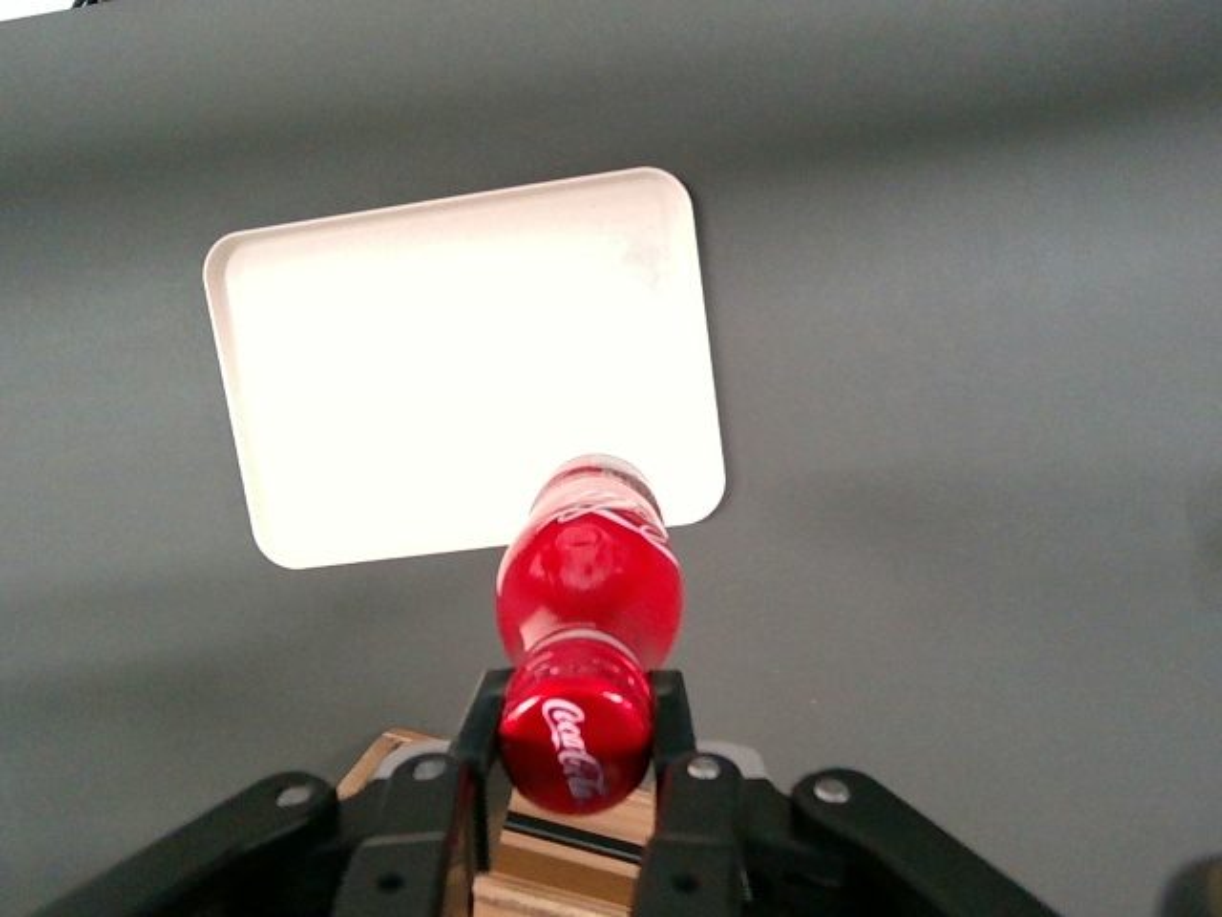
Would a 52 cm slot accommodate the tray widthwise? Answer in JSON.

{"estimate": true}

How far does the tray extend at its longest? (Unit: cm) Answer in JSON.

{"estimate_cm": 37.8}

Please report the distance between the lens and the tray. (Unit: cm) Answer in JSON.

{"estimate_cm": 56.4}

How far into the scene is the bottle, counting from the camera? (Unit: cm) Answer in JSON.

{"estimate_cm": 17.6}

